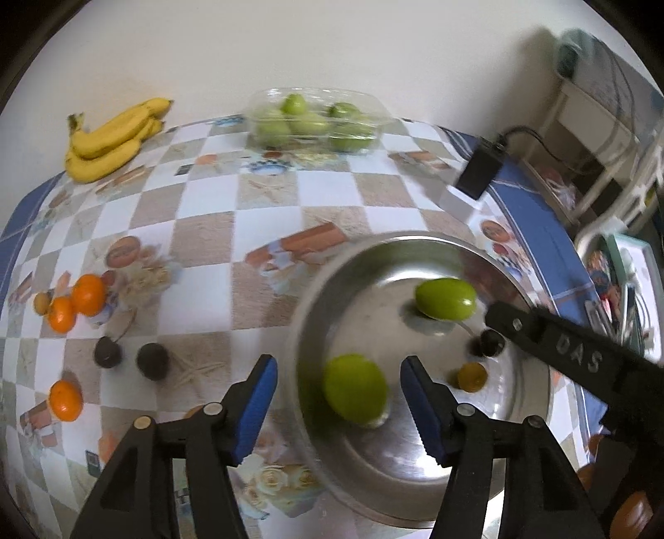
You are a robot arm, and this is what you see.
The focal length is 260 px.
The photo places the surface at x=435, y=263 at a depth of 8.7 in.
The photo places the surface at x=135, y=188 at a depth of 9.2 in.
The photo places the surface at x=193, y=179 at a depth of 9.8 in.
